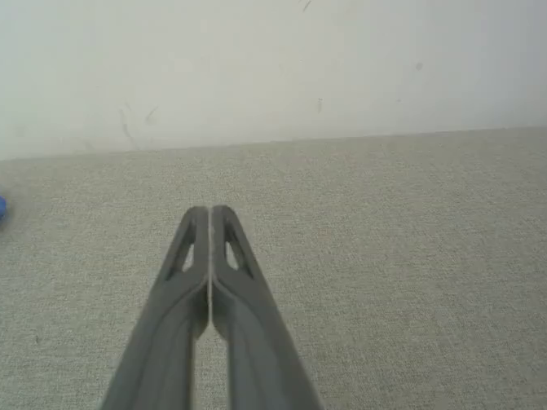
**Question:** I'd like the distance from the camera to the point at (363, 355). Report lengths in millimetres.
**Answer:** 237 mm, roughly.

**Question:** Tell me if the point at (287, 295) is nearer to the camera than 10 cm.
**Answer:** Nope

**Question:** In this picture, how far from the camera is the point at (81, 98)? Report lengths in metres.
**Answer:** Somewhere near 0.495 m.

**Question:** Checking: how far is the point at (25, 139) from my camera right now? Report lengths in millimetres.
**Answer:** About 520 mm.

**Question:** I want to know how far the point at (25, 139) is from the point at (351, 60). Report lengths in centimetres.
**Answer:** I'd say 45.5 cm.

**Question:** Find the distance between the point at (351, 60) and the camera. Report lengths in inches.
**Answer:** I'd say 20.4 in.

